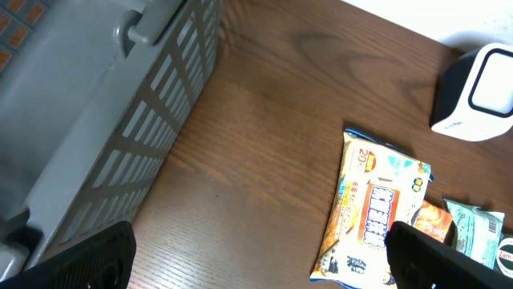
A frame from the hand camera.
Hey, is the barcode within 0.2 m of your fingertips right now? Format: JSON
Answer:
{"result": false}
